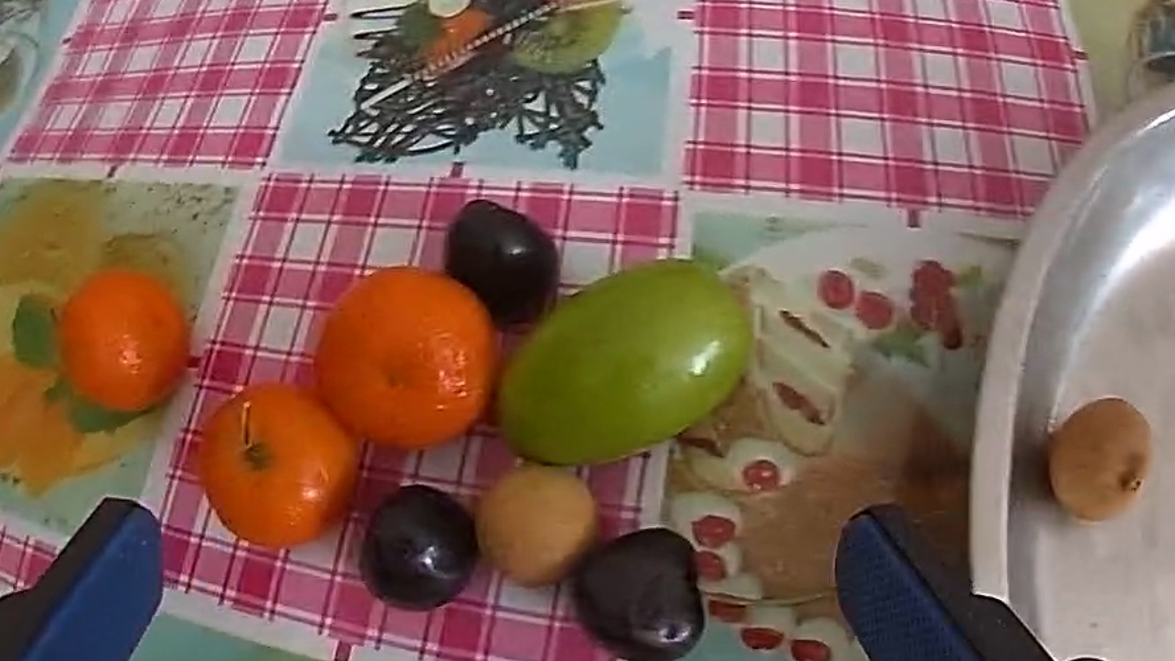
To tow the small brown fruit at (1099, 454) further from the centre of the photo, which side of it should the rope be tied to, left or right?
right
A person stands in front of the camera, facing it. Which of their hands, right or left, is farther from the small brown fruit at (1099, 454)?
right
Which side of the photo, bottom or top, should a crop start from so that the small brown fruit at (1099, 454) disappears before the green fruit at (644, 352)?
bottom
